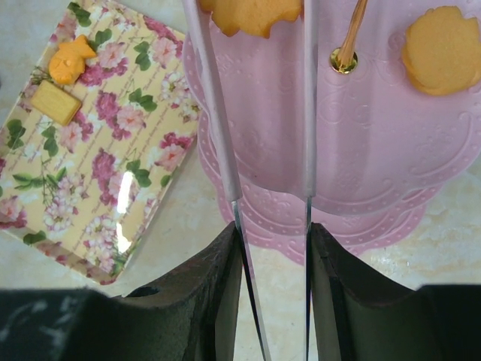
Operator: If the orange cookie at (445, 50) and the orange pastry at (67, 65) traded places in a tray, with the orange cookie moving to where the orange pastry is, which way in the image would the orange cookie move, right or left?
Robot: Left.
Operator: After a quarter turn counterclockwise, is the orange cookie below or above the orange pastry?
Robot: Above.
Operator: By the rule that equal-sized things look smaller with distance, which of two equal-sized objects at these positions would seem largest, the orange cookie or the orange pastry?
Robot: The orange cookie.
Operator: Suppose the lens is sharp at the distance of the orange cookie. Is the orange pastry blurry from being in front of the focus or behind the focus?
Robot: Behind the focus.
